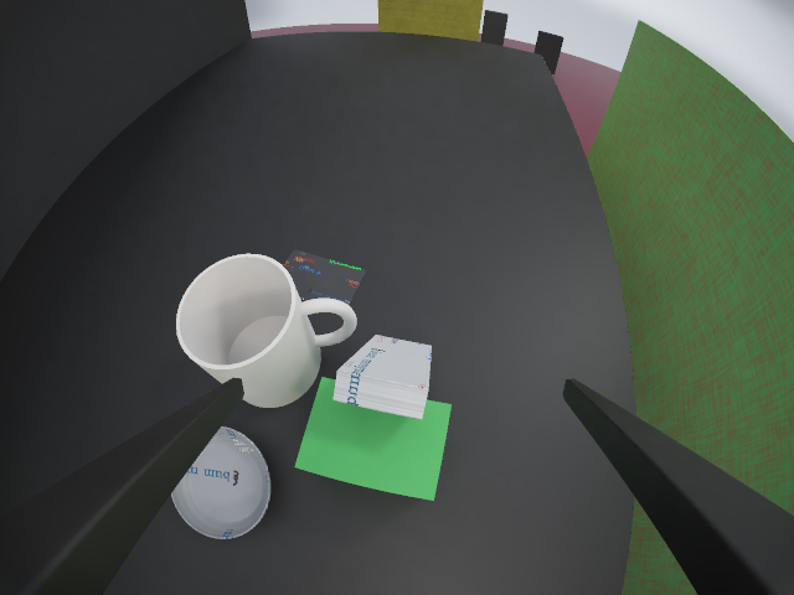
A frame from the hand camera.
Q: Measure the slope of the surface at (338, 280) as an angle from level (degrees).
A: 0
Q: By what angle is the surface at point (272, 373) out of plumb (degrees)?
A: 0
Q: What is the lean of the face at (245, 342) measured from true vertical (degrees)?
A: 90
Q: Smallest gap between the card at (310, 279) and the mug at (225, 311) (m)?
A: 0.020
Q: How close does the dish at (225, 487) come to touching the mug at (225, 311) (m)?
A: 0.027
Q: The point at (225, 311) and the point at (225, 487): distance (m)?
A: 0.148
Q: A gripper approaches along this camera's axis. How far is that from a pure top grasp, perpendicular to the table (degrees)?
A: 32
